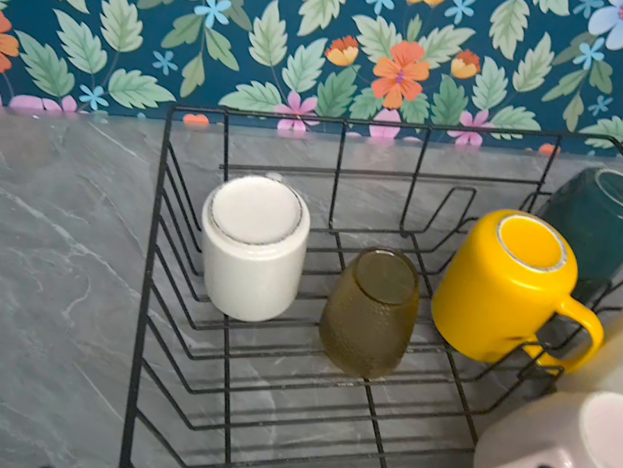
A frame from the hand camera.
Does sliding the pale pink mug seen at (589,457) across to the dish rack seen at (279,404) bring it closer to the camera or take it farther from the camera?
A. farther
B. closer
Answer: A.
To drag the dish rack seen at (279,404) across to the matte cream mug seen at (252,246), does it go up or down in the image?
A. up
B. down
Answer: A.
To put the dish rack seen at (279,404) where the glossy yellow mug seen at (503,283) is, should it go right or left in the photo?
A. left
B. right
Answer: B.
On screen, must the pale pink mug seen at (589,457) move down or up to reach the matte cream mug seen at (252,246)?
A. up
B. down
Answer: A.
